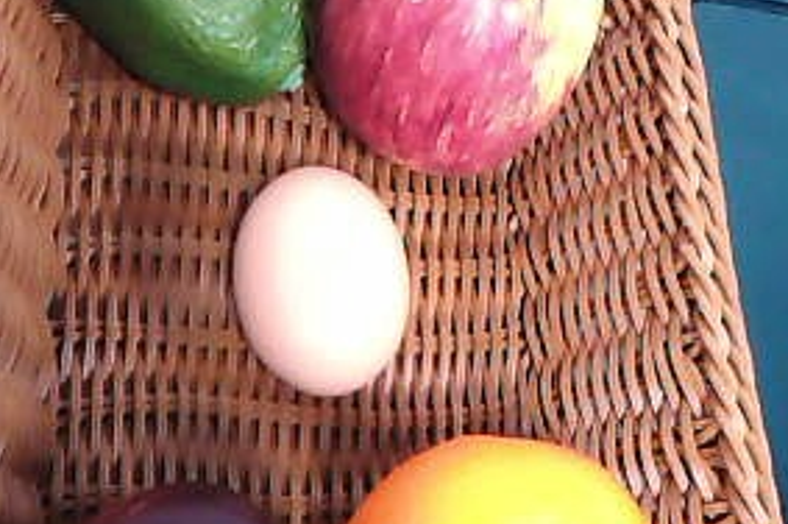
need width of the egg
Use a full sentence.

The width across the egg works out to 1.7 inches.

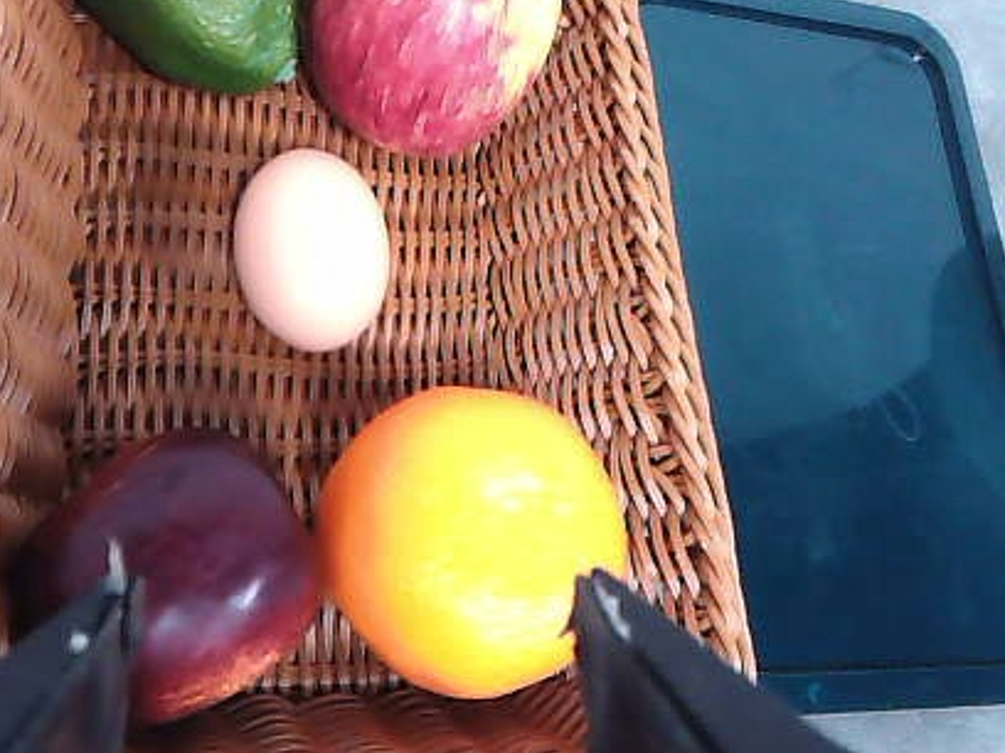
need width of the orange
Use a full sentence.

The width across the orange works out to 2.8 inches.

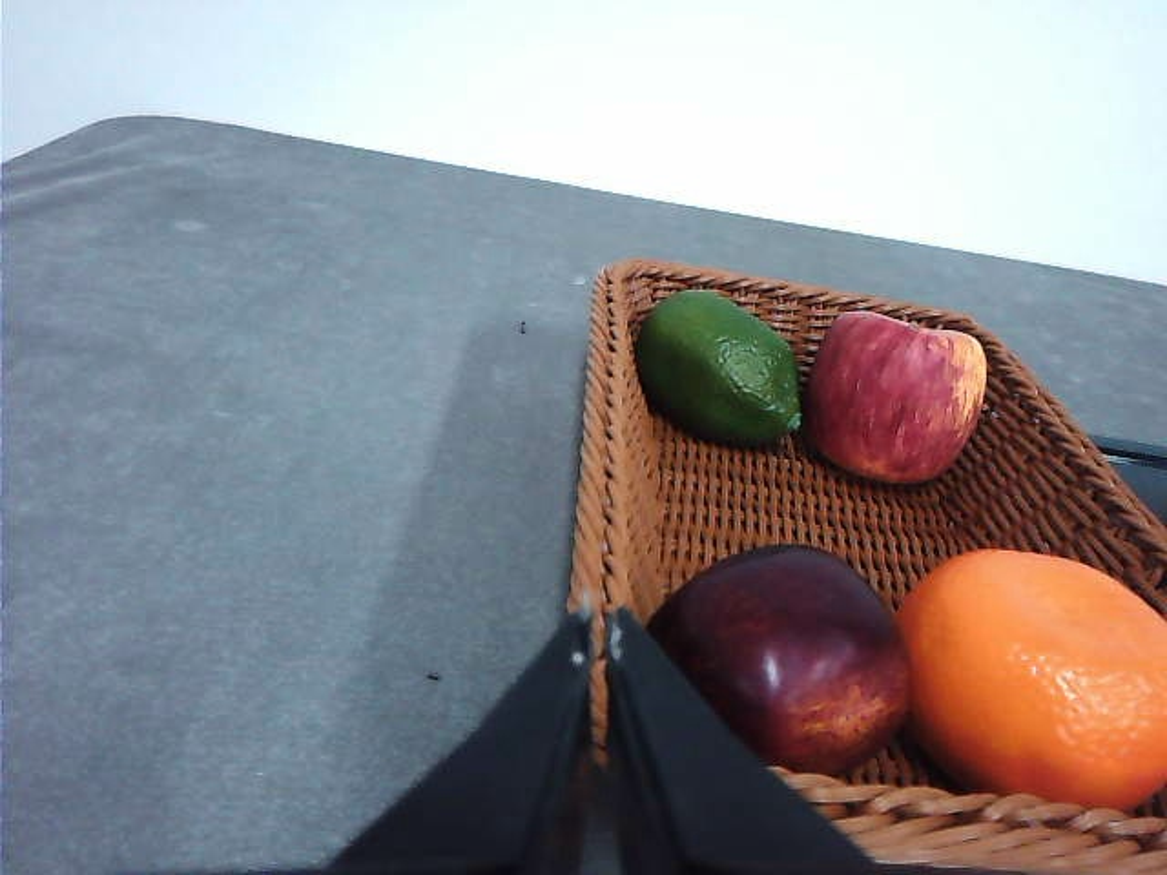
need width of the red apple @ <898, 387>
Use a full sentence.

The width across the red apple @ <898, 387> works out to 2.7 inches.

